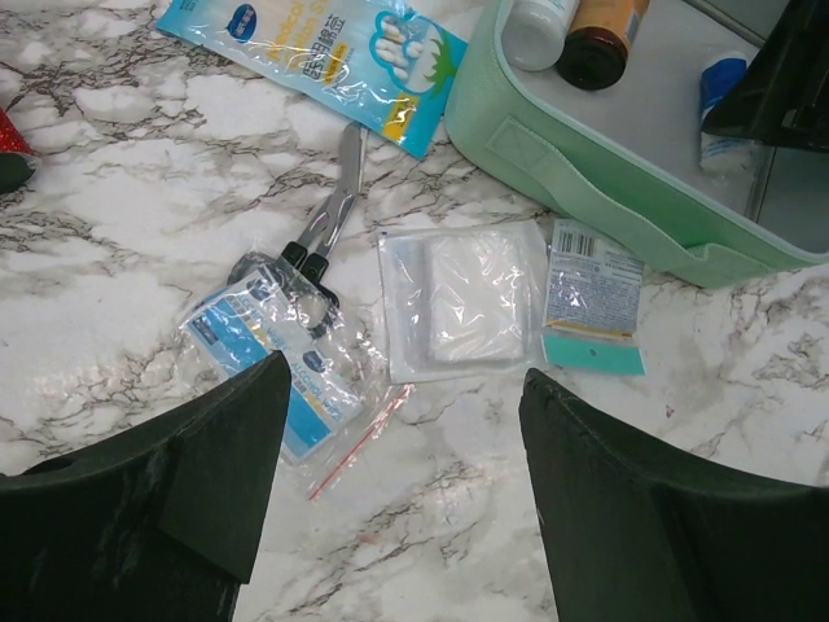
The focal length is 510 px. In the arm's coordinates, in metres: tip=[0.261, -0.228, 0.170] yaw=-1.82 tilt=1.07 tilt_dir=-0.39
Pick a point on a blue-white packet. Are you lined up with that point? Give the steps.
Blue-white packet: at (324, 39)
Spot straight below the gripper: (339, 394)
Offset right in the image ≈ -0.017 m
Offset up in the image ≈ 0.214 m
Image right, in the arm's axes = (cos(yaw), sin(yaw)) = (cos(-1.82), sin(-1.82)) = (-0.247, -0.969)
Image up, in the arm's axes = (-sin(yaw), cos(yaw)) = (0.969, -0.247)
Move = offset right * image right + offset up * image up = -0.017 * (-0.247, -0.969) + 0.214 * (0.969, -0.247) = (0.212, -0.036) m
Goal = tip + move = (0.261, -0.228) + (0.212, -0.036) = (0.473, -0.264) m
Length of the move = sqrt(0.212^2 + (-0.036)^2) = 0.215 m
Lined up (within 0.02 m)? 0.215 >= 0.02, so no
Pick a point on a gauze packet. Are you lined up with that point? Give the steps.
Gauze packet: at (460, 298)
Spot straight below the gripper: (339, 394)
Offset right in the image ≈ 0.068 m
Offset up in the image ≈ 0.057 m
Image right, in the arm's axes = (cos(yaw), sin(yaw)) = (cos(-1.82), sin(-1.82)) = (-0.247, -0.969)
Image up, in the arm's axes = (-sin(yaw), cos(yaw)) = (0.969, -0.247)
Move = offset right * image right + offset up * image up = 0.068 * (-0.247, -0.969) + 0.057 * (0.969, -0.247) = (0.038, -0.080) m
Goal = tip + move = (0.261, -0.228) + (0.038, -0.080) = (0.299, -0.308) m
Length of the move = sqrt(0.038^2 + (-0.080)^2) = 0.089 m
Lined up (within 0.02 m)? 0.089 >= 0.02, so no
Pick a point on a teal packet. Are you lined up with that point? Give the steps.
Teal packet: at (592, 301)
Spot straight below the gripper: (339, 394)
Offset right in the image ≈ 0.159 m
Offset up in the image ≈ 0.061 m
Image right, in the arm's axes = (cos(yaw), sin(yaw)) = (cos(-1.82), sin(-1.82)) = (-0.247, -0.969)
Image up, in the arm's axes = (-sin(yaw), cos(yaw)) = (0.969, -0.247)
Move = offset right * image right + offset up * image up = 0.159 * (-0.247, -0.969) + 0.061 * (0.969, -0.247) = (0.020, -0.169) m
Goal = tip + move = (0.261, -0.228) + (0.020, -0.169) = (0.281, -0.397) m
Length of the move = sqrt(0.020^2 + (-0.169)^2) = 0.170 m
Lined up (within 0.02 m)? 0.170 >= 0.02, so no
